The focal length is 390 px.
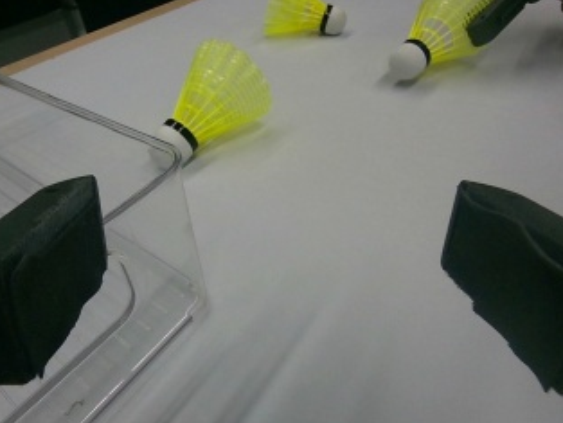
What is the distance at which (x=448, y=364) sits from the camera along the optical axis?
0.503 feet

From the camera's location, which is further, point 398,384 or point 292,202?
point 292,202

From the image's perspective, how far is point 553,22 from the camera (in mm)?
429

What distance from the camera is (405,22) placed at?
0.444 meters

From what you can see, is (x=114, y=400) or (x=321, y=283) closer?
(x=114, y=400)

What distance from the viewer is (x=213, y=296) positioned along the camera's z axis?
17.7cm

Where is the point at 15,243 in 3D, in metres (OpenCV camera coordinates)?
(-0.045, 0.005, 0.062)

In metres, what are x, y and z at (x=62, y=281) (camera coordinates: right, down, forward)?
(-0.043, 0.014, 0.072)

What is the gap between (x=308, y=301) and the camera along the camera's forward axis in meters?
0.175

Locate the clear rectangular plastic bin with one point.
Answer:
(89, 139)

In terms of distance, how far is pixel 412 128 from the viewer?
0.918ft

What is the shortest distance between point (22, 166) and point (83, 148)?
122 millimetres

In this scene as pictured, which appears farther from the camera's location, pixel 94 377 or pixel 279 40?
pixel 279 40

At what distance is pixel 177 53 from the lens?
40.4 cm

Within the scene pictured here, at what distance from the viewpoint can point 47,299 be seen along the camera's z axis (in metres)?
0.068

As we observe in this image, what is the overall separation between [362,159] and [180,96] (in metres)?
0.124

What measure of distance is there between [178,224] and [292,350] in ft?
0.231

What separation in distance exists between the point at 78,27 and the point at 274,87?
1654 mm
